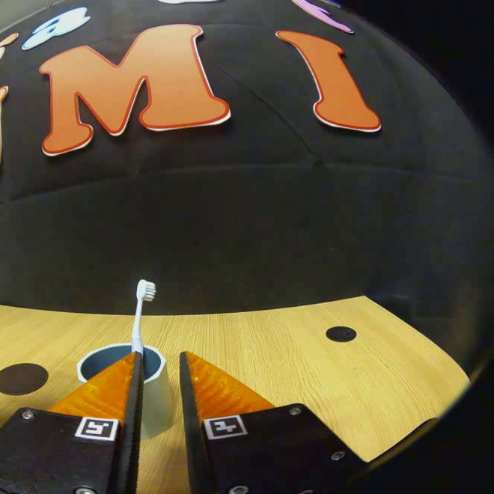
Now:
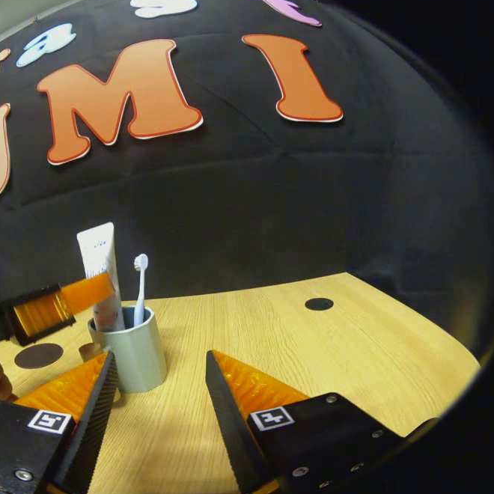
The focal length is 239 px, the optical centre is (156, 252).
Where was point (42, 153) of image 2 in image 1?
[37, 141]
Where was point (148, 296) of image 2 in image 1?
[148, 311]
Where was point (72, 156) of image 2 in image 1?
[70, 147]
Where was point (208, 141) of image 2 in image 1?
[233, 141]
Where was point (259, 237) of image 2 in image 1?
[280, 255]
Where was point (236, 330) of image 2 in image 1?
[252, 363]
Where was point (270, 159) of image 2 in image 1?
[302, 166]
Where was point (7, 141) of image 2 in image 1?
[1, 127]
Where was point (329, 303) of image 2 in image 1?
[350, 334]
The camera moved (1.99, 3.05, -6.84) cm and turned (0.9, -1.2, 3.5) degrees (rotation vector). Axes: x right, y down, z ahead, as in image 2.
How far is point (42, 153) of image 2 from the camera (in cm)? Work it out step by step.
Match in image 1: (37, 141)
Lens distortion: too large to triangulate
Estimated depth ≈ 47.0 cm
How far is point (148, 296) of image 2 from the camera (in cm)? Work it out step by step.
Match in image 1: (148, 311)
Lens distortion: too large to triangulate
Estimated depth ≈ 53.0 cm
